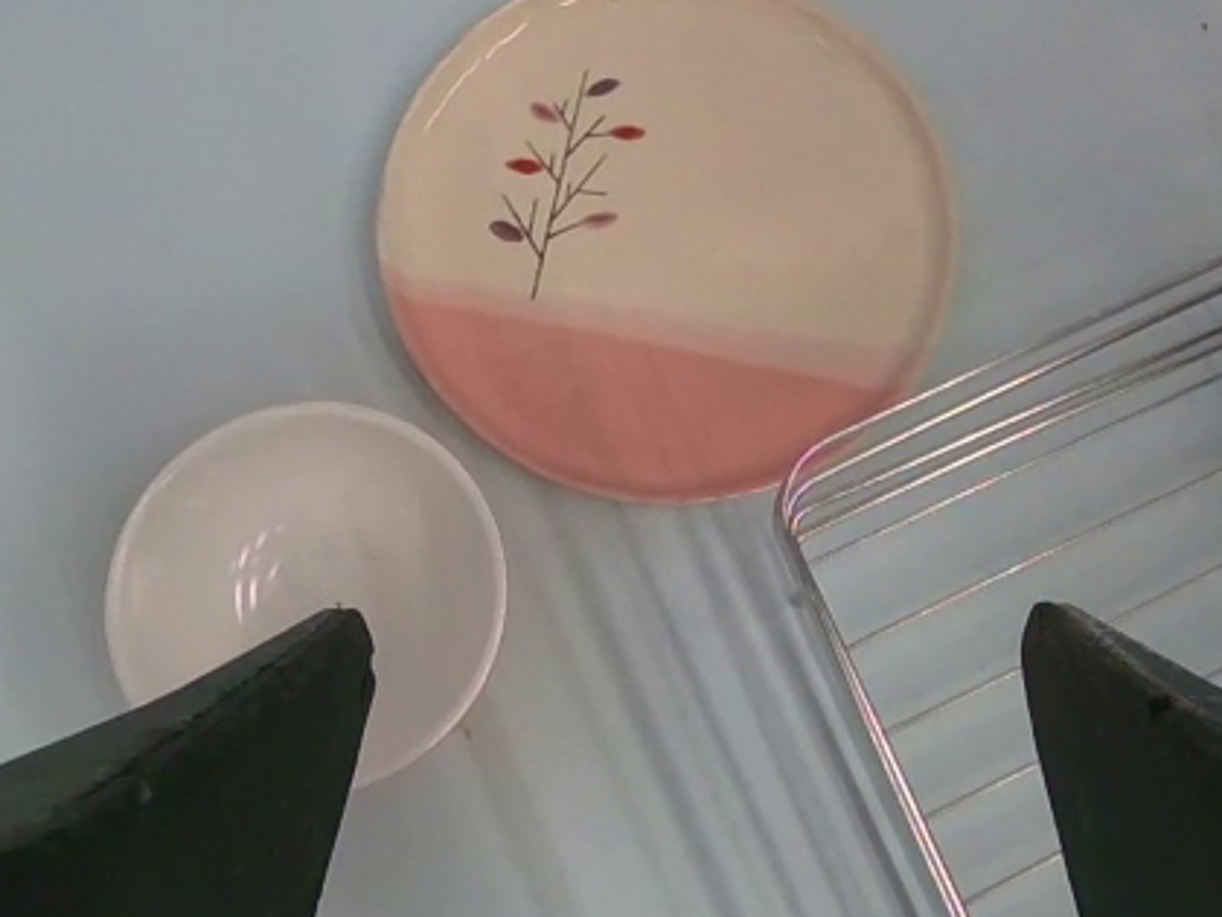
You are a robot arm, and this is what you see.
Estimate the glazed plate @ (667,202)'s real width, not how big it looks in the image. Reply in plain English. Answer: My estimate is 20.9 cm.
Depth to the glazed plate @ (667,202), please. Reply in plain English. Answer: About 41.8 cm.
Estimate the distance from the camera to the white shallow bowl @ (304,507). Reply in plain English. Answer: The depth is 38.9 cm.
